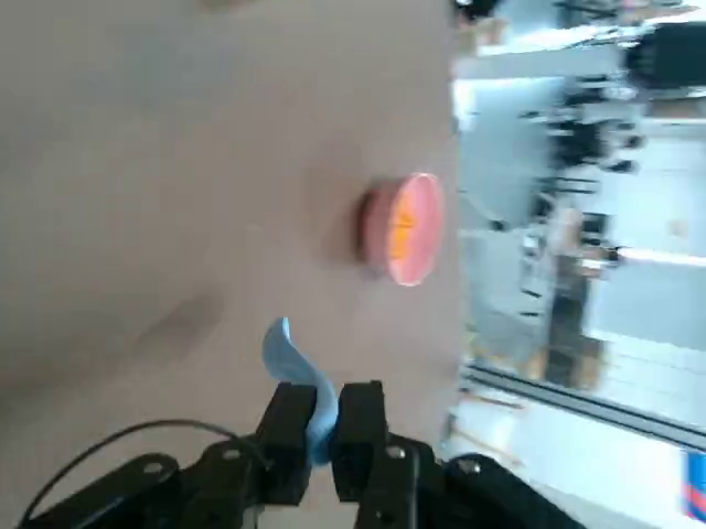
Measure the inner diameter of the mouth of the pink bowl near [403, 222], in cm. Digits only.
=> 12.6
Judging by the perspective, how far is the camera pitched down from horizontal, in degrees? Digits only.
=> 30
